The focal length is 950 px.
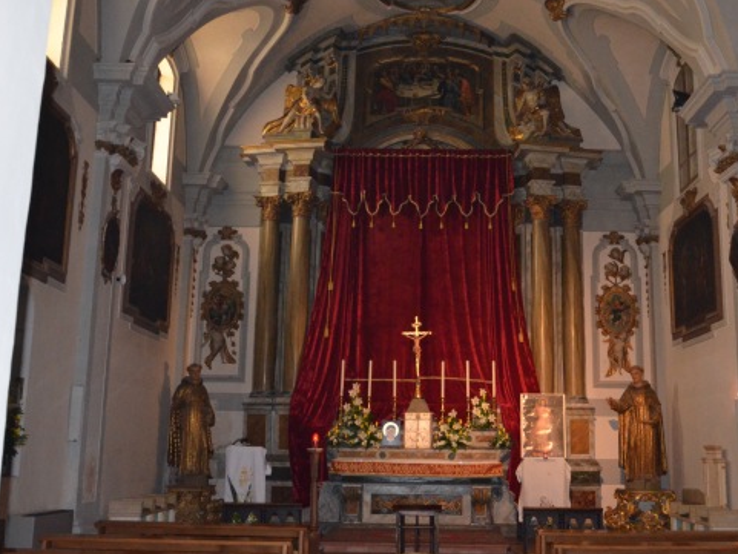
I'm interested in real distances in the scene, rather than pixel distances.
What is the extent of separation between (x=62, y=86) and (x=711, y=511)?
8701 millimetres

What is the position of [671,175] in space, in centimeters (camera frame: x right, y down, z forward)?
(476, -160, 1479)

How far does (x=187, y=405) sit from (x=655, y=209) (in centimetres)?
807

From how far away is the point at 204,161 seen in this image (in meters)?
15.7

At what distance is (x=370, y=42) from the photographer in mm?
16605

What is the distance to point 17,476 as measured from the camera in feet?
30.8

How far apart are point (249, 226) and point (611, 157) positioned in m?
6.34

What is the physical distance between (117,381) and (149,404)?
158 centimetres

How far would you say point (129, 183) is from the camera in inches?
490

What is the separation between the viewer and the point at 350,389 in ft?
50.3

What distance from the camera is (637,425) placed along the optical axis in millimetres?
13864

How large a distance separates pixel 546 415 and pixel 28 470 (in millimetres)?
7471

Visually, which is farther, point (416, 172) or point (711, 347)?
point (416, 172)

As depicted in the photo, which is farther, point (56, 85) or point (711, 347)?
point (711, 347)

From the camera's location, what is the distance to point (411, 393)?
608 inches

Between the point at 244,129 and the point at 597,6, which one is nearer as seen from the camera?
the point at 597,6

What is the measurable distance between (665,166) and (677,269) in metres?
1.93

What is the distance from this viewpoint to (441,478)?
13.4 m

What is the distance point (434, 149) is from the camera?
16.1 meters

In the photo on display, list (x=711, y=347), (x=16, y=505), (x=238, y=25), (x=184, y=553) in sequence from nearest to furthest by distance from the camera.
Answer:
(x=184, y=553)
(x=16, y=505)
(x=711, y=347)
(x=238, y=25)

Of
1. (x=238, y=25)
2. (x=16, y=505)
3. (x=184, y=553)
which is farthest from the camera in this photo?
(x=238, y=25)

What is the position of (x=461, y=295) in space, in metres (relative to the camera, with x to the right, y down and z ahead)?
(1.53, 0.30, 15.76)

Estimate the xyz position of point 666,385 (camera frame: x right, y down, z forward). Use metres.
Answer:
(4.72, 1.73, 14.94)
